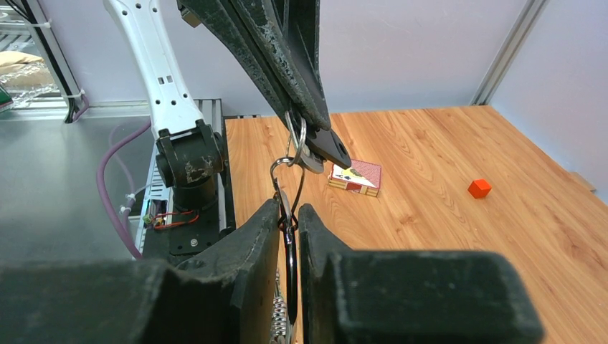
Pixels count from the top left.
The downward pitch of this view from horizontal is 44°.
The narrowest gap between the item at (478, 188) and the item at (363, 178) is 17 centimetres.
